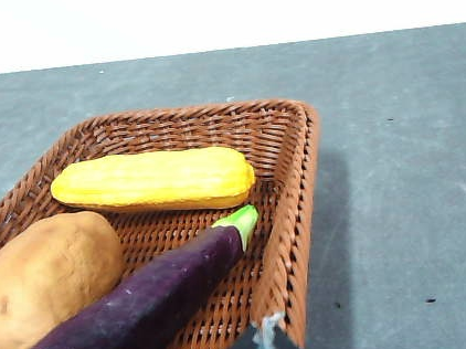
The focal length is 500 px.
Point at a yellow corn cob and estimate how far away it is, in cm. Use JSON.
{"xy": [212, 177], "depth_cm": 32.8}
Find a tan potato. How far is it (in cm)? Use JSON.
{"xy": [63, 263], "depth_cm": 24.6}
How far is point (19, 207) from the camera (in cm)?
30.9
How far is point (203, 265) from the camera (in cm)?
26.6
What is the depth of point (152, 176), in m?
0.327
